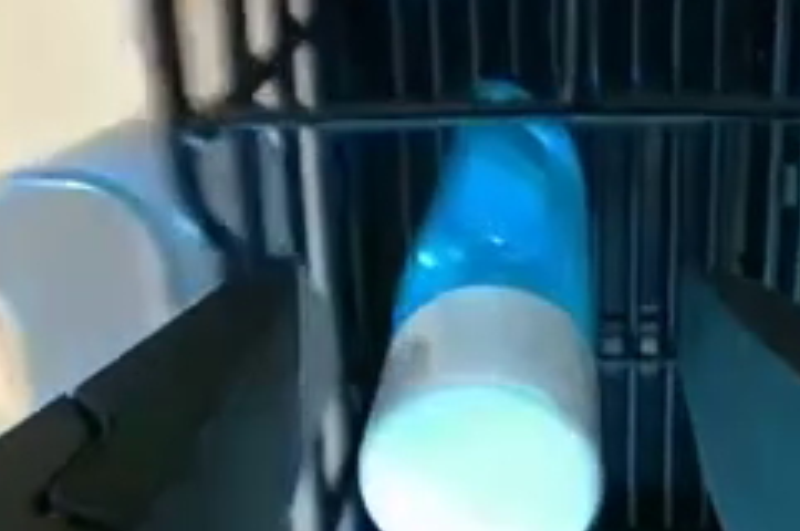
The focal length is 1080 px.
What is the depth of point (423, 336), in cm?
10.9
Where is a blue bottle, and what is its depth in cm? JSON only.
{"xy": [492, 227], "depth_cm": 12.9}
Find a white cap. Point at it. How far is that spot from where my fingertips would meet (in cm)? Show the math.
Where the fingertips would meet: pixel (491, 330), depth ≈ 11.0 cm
White cap: pixel (479, 439), depth ≈ 10.0 cm
Forward = object depth - fingertip depth = 10.0 - 11.0 = -1.0 cm
Right of the fingertips ≈ -0.2 cm
Down from the fingertips ≈ 0.9 cm
Total distance = sqrt(forward^2 + right^2 + down^2) = sqrt((-1.0)^2 + (-0.2)^2 + 0.9^2) = 1.4 cm
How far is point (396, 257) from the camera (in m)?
0.198
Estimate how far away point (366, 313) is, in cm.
19.9
